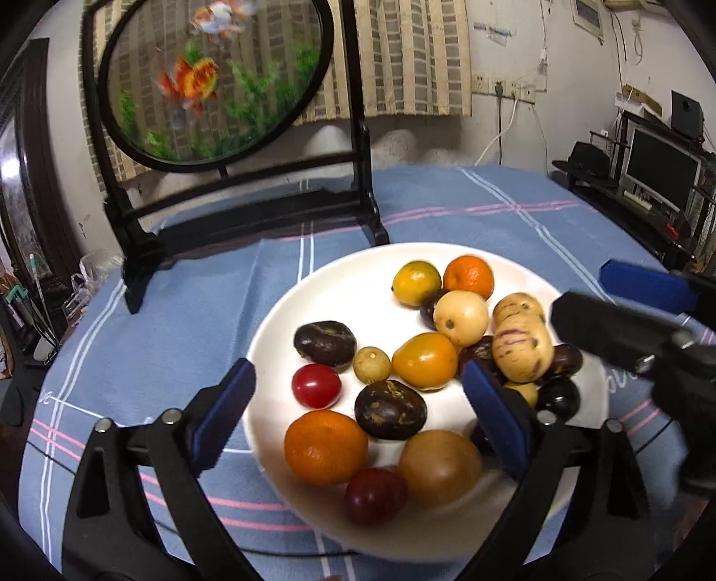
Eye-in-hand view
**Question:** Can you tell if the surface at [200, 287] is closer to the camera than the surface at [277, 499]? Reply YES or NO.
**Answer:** NO

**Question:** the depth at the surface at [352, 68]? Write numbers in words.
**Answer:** twenty-four centimetres

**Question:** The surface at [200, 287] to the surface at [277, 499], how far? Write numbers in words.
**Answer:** twenty-five centimetres

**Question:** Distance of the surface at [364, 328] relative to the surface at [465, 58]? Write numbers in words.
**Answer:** ninety-one centimetres

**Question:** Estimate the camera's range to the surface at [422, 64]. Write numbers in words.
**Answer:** sixty-one centimetres

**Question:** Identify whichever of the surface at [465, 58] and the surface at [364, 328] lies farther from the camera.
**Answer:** the surface at [465, 58]

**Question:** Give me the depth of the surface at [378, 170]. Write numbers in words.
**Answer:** fifty-one centimetres

